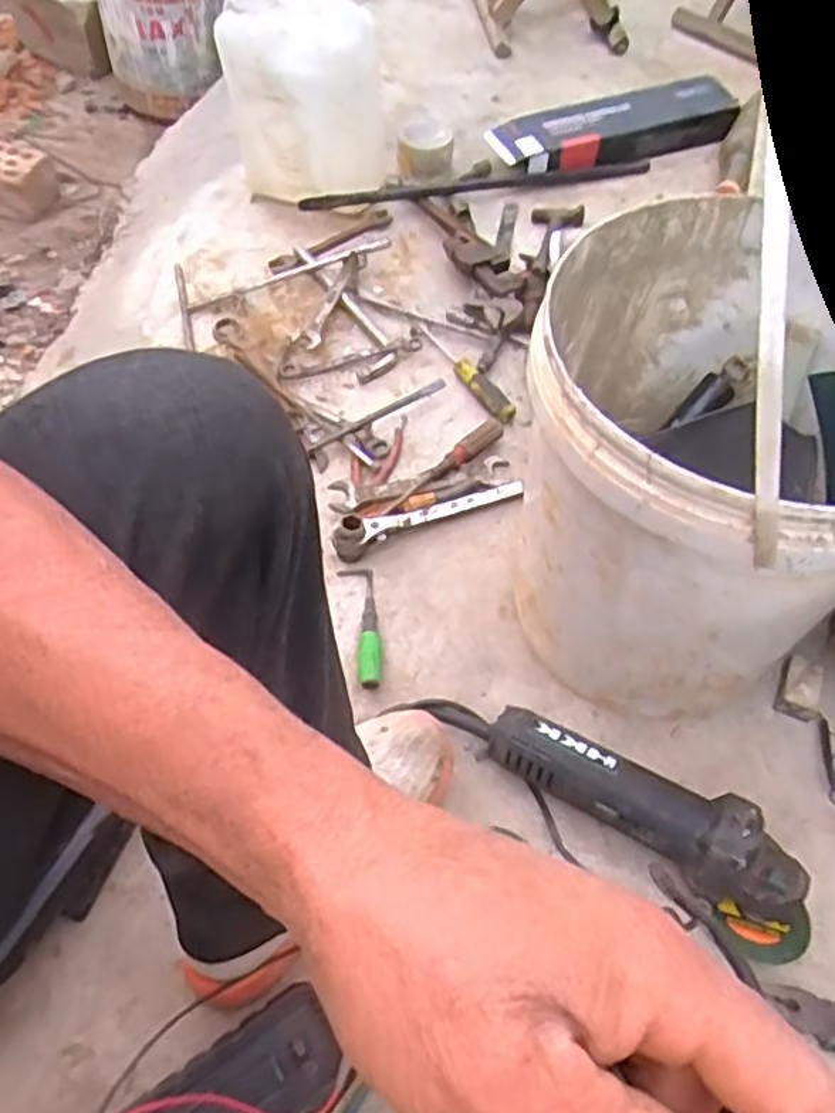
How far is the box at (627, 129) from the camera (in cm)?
122.0
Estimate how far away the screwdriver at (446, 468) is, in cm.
90.1
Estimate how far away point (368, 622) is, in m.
0.80
